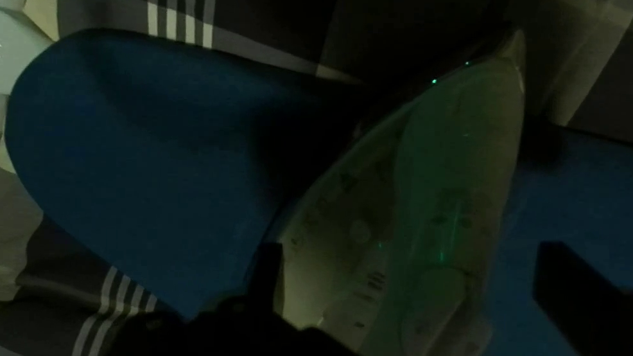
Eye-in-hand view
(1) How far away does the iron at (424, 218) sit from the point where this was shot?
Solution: 164 mm
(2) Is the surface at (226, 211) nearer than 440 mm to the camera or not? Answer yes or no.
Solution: yes
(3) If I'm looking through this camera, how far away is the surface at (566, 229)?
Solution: 269 mm
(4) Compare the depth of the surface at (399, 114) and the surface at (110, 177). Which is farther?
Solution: the surface at (110, 177)
